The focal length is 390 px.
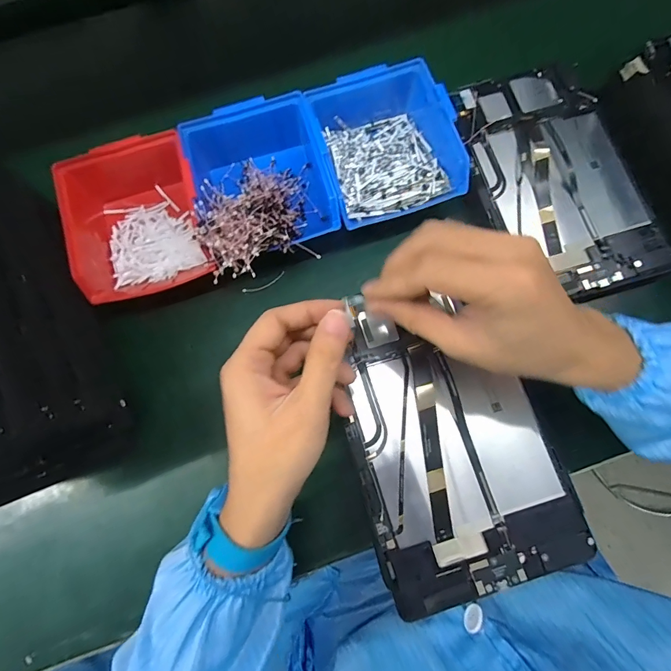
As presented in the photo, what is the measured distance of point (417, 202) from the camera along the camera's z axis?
376mm

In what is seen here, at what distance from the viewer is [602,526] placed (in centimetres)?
103.2

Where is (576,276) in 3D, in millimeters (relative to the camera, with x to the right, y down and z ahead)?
(221, -54, 354)

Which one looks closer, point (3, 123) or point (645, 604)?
point (645, 604)

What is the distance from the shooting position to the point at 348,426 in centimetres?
30.5

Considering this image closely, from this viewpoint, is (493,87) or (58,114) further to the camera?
(58,114)

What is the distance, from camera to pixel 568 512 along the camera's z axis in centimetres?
28.5

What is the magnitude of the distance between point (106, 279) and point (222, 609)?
1.021 feet

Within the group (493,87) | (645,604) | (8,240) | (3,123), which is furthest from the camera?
(3,123)

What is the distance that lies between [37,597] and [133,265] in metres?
0.306

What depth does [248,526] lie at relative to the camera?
0.222m

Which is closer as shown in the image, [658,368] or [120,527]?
[658,368]

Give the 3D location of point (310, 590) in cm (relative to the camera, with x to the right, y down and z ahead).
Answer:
(-2.9, 29.9, 45.2)

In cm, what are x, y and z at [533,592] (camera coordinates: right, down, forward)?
(15.7, 20.4, 30.8)

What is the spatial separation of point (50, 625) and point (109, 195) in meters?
0.406

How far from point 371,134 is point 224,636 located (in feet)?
1.479

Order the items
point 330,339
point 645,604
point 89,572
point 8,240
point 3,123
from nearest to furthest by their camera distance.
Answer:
point 330,339 < point 645,604 < point 8,240 < point 89,572 < point 3,123

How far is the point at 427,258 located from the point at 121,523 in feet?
1.131

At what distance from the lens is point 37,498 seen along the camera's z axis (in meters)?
0.351

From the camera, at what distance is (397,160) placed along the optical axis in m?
0.394

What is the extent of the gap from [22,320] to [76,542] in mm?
210

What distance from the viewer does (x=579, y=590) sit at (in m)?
0.288

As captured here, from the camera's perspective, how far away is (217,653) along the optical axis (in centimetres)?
22.2
